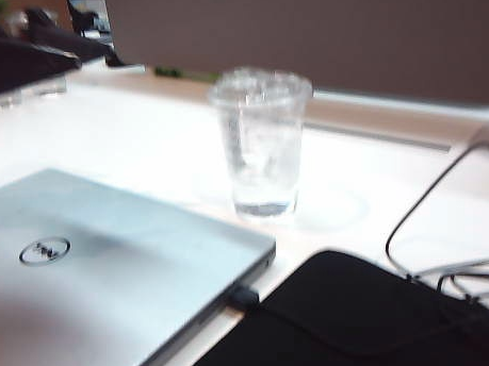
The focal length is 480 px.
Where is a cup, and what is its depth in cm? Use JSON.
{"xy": [263, 145], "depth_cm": 42.1}
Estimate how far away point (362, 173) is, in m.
0.542
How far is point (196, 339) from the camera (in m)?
0.324
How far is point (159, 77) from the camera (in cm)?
101.9
